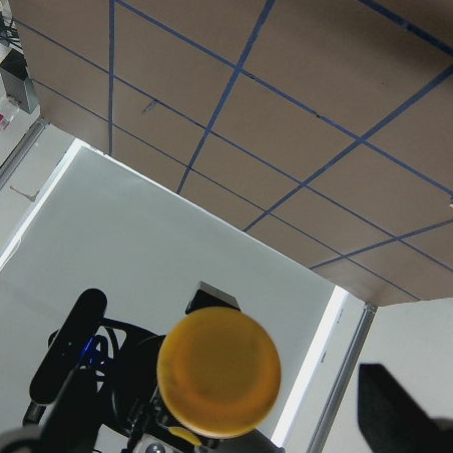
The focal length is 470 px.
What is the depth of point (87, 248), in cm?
252.6
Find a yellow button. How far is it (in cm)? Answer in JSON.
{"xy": [218, 362], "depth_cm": 18.5}
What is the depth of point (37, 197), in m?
2.544
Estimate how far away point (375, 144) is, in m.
0.777
